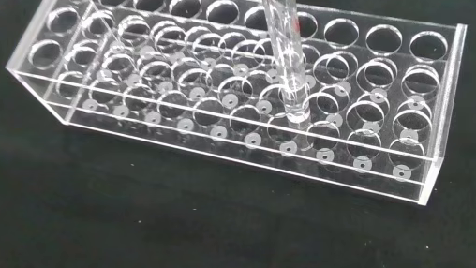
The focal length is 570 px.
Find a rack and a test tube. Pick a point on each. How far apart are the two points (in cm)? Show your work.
Rack: pixel (243, 90), depth ~ 38.5 cm
Test tube: pixel (279, 29), depth ~ 28.4 cm
Gap across the image ~ 3.4 cm
Depth gap = 38.5 - 28.4 = 10.1 cm
Straight-line distance = sqrt(gap across the image**2 + depth gap**2) = sqrt(3.4**2 + 10.1**2) = 10.7 cm
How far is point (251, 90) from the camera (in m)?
0.384
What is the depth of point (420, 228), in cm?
33.3
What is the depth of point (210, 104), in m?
0.383
